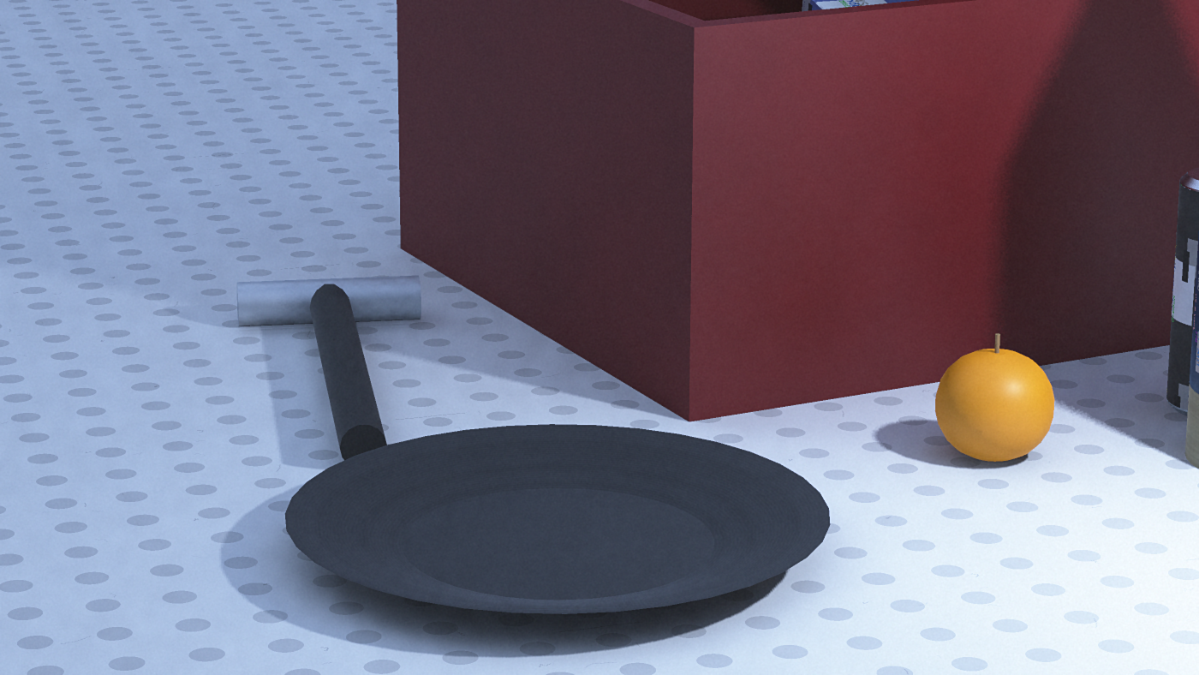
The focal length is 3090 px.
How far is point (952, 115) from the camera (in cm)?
172.6
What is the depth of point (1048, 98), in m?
1.75
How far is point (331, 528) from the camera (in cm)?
149.9
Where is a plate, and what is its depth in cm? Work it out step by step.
Pixel: (557, 518)
Opposite edges: (285, 519), (829, 519)
Size in the image = 829 − 285 = 544 px
True size ≈ 26.3 cm
Distance = focal length × true size / size in the image = 3090 × 26.3 / 544 = 149.4 cm
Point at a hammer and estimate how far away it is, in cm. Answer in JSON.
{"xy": [337, 337], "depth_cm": 176.2}
